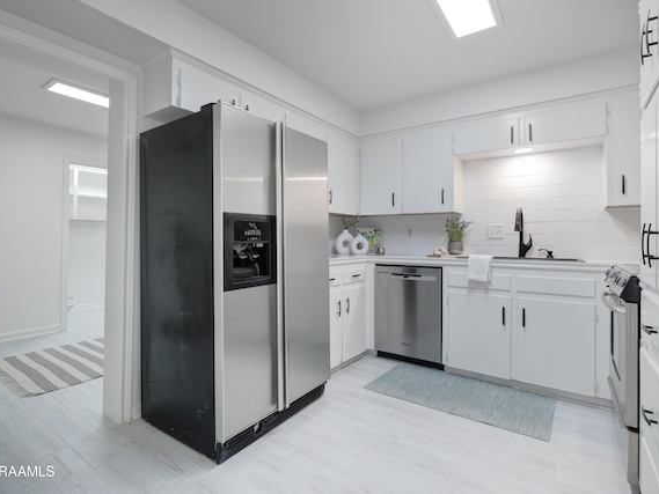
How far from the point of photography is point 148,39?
194cm

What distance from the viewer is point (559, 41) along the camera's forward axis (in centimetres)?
249

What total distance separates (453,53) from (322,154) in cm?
125

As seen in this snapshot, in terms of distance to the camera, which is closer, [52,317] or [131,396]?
[131,396]

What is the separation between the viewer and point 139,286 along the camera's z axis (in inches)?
87.4

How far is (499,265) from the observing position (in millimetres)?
2813

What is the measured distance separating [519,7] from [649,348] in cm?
197

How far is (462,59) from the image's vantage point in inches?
108

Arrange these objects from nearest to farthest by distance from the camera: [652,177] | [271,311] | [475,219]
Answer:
[652,177] < [271,311] < [475,219]

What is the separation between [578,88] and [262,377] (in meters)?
3.10

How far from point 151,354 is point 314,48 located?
2.36 meters

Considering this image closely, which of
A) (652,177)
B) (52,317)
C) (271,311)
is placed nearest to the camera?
(652,177)

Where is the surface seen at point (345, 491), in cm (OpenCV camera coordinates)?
(7, 112, 162)

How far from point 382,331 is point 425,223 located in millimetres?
1203

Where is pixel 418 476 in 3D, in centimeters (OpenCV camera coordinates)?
(43, 111, 173)

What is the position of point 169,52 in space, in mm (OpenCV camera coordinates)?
(-930, -1130, 2041)

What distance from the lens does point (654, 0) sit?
48.5 inches

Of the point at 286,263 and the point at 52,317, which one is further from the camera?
the point at 52,317

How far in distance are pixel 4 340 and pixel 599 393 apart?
18.2 feet

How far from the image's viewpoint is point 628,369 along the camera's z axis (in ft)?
5.20

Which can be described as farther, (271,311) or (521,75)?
(521,75)

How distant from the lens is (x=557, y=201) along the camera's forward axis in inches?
122

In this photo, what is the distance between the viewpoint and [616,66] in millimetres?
2631
